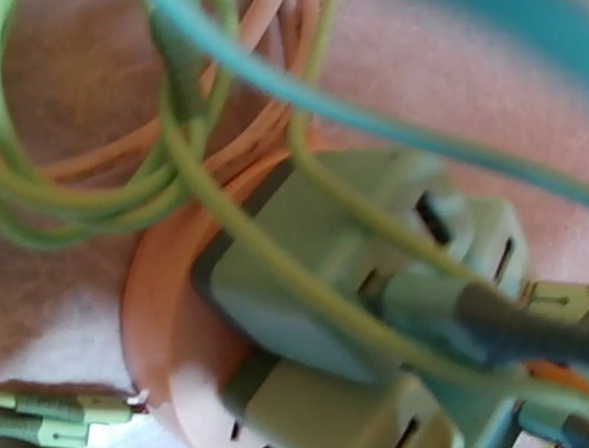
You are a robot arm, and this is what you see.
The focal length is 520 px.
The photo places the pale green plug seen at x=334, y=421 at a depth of 10.2 centimetres.
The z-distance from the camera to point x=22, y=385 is 11.0 centimetres.
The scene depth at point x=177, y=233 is 12.1 centimetres.
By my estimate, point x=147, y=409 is 13.0 centimetres from the camera.
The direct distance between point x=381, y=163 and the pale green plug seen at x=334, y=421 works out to 5.7 centimetres.
